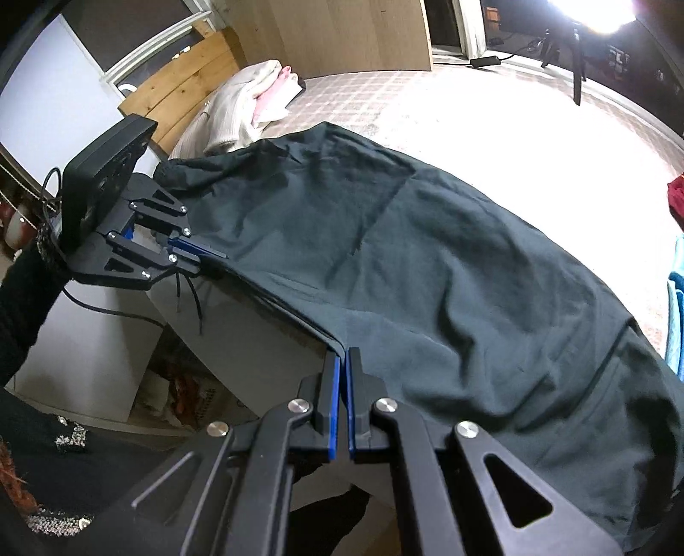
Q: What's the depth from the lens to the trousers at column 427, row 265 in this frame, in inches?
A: 8.2 inches
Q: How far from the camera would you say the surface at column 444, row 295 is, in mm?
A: 192 millimetres
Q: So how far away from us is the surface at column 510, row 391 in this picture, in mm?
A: 142 millimetres
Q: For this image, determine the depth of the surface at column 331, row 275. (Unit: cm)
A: 23.5 centimetres
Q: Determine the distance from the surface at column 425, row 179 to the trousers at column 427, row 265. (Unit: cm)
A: 9.1 centimetres
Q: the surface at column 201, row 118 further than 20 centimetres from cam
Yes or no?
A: yes
